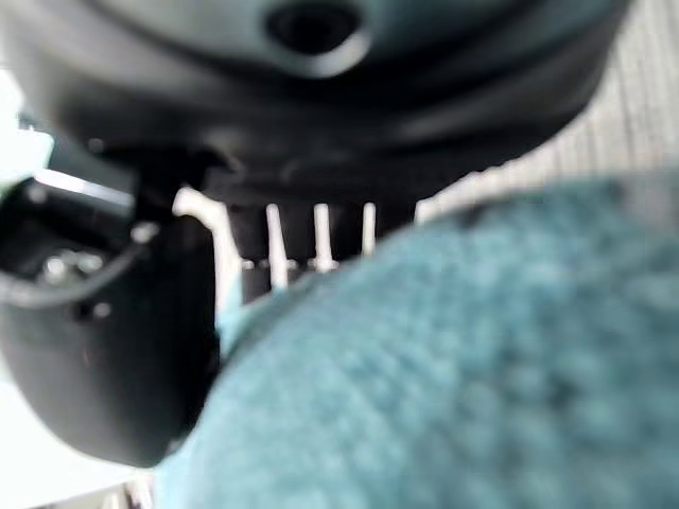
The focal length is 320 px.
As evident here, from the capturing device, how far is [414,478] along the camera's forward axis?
0.156ft

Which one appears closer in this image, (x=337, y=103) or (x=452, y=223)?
(x=337, y=103)

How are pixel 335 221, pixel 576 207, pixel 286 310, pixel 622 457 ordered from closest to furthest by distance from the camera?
1. pixel 622 457
2. pixel 576 207
3. pixel 286 310
4. pixel 335 221

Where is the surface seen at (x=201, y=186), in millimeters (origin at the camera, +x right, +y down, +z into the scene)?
(-30, -18, 71)

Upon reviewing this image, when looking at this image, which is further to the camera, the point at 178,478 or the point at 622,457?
the point at 178,478

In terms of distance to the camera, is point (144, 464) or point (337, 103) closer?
point (337, 103)

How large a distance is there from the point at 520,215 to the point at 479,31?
0.133 feet

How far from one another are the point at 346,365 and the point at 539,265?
43mm

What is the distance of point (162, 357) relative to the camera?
0.068m

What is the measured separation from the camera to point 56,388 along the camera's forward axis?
6.2cm

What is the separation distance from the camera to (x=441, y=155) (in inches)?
2.47

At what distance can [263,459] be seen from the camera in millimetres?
64

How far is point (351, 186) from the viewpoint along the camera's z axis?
0.240 feet

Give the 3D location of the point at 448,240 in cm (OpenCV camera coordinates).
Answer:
(2.7, -0.6, 7.9)

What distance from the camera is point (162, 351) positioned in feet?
0.221

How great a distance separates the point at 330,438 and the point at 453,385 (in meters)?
0.024

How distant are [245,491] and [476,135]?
80 mm

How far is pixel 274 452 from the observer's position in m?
0.063

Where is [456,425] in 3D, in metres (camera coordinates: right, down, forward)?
(0.018, 0.025, 0.049)

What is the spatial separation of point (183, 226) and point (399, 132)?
1.81 inches

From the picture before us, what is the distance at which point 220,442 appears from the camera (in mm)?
74

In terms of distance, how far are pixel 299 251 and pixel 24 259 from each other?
0.296ft

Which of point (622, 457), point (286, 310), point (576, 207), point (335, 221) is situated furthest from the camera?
point (335, 221)
